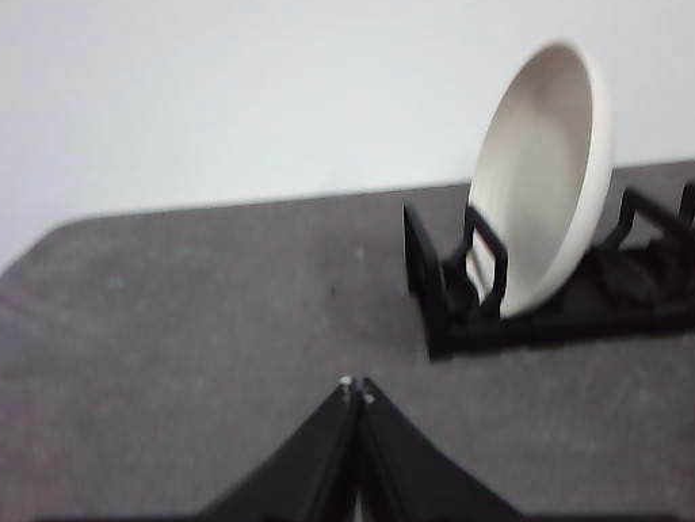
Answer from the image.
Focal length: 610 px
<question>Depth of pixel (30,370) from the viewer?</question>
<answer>46.7cm</answer>
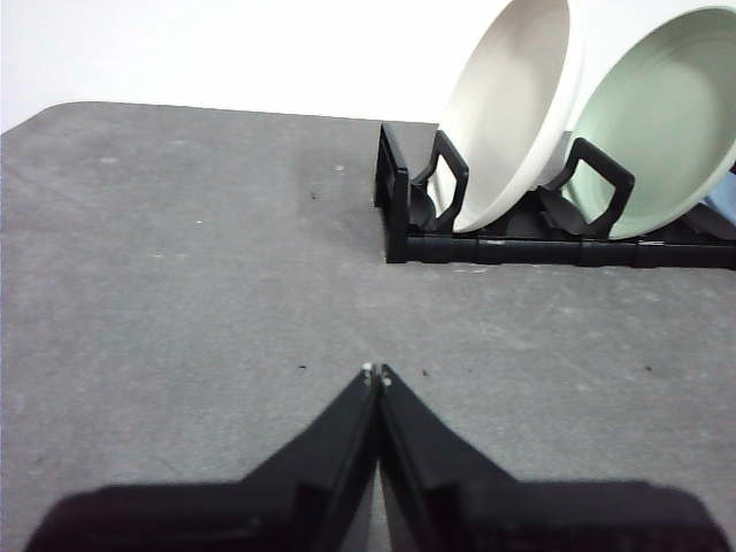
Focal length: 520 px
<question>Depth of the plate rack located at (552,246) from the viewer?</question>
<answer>43.1cm</answer>
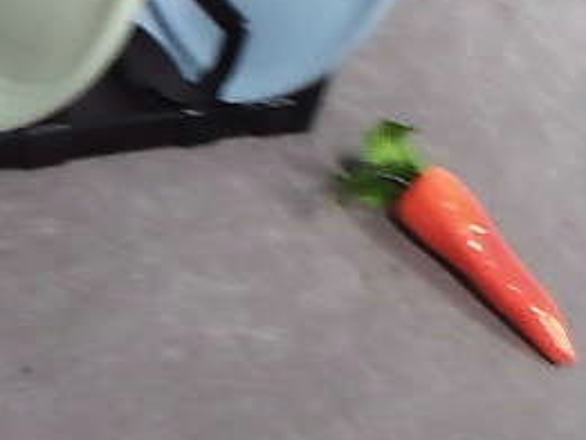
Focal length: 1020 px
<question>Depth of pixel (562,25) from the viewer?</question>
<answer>92.3cm</answer>
